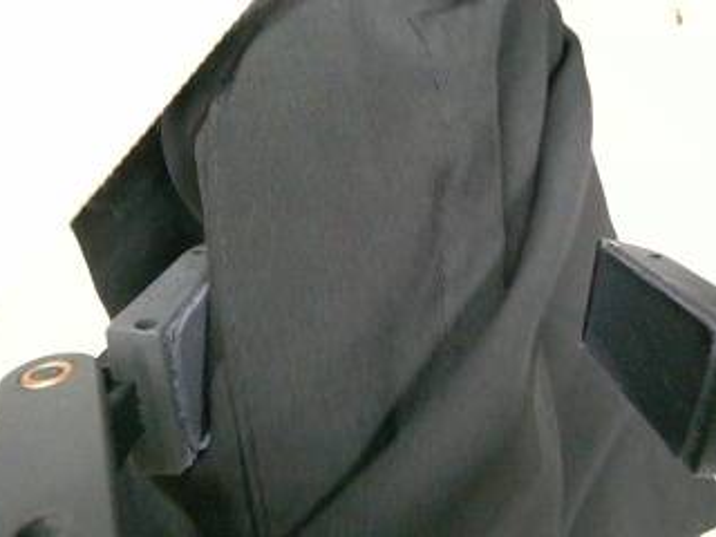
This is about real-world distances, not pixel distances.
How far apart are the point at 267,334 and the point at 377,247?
0.076ft

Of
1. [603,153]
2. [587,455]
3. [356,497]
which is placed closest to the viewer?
[356,497]

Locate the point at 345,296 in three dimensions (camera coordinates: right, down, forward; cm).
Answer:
(-0.2, 0.5, 8.1)

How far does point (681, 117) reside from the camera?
9.57 inches

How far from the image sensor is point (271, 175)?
0.08 metres

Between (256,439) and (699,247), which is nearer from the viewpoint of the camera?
(256,439)

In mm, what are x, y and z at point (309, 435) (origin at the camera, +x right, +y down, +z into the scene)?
(-7, 26, 77)

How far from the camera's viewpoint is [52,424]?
0.06m

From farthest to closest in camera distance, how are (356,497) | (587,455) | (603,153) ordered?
(603,153) > (587,455) > (356,497)

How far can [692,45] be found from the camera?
263 millimetres

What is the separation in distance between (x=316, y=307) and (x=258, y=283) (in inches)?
0.41

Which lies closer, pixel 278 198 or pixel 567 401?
pixel 278 198

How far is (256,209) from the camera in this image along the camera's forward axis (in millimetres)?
83

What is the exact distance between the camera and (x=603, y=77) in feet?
0.79

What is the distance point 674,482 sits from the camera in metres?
0.17

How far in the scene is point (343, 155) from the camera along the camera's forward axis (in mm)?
84

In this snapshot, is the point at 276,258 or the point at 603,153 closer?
the point at 276,258

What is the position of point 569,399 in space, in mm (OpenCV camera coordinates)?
(78, 48, 173)

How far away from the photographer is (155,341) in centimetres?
7.0

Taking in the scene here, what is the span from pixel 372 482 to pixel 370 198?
0.05m
